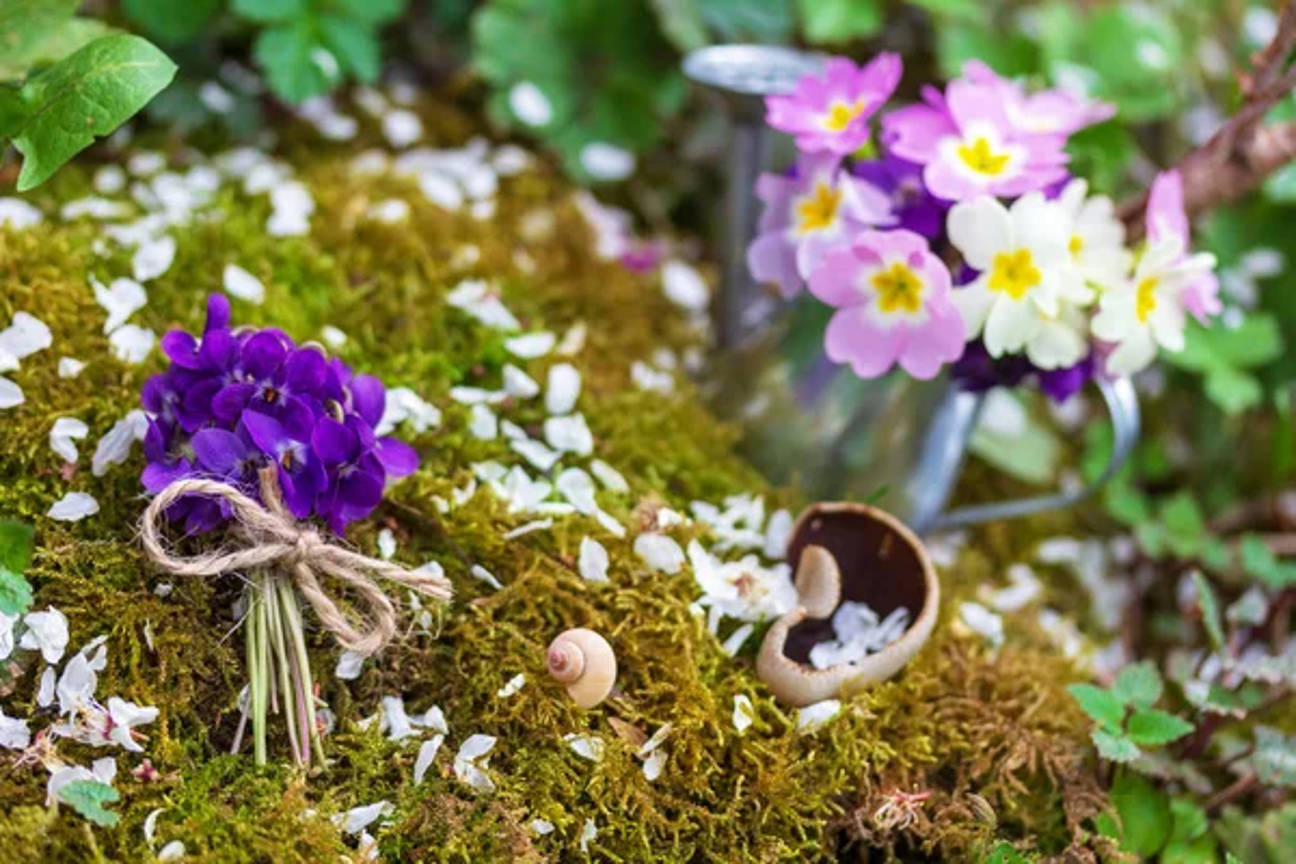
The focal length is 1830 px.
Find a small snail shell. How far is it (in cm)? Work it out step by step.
Pixel: (582, 666)
Endpoints: (564, 631), (601, 700)
Span in pixels = √((601 − 564)² + (700 − 631)²) = 78 px
Real span ≈ 1.4 cm
Distance = focal length × real span ÷ span in pixels = 1830 × 1.4 ÷ 78 = 32.8 cm
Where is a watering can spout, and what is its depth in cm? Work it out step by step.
Pixel: (746, 165)
Endpoints: (733, 346), (750, 46)
Span in pixels = √((750 − 733)² + (346 − 46)²) = 300 px
Real span ≈ 7.0 cm
Distance = focal length × real span ÷ span in pixels = 1830 × 7.0 ÷ 300 = 42.7 cm
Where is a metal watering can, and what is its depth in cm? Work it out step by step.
Pixel: (824, 392)
Endpoints: (685, 59), (949, 525)
Span in pixels = √((949 − 685)² + (525 − 59)²) = 536 px
Real span ≈ 12.0 cm
Distance = focal length × real span ÷ span in pixels = 1830 × 12.0 ÷ 536 = 41.0 cm
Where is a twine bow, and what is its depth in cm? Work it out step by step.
Pixel: (292, 556)
Endpoints: (152, 502), (448, 599)
Span in pixels = √((448 − 152)² + (599 − 502)²) = 311 px
Real span ≈ 5.6 cm
Distance = focal length × real span ÷ span in pixels = 1830 × 5.6 ÷ 311 = 33.0 cm
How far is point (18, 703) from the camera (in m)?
0.325
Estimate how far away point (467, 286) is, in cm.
41.5
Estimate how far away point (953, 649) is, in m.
0.375
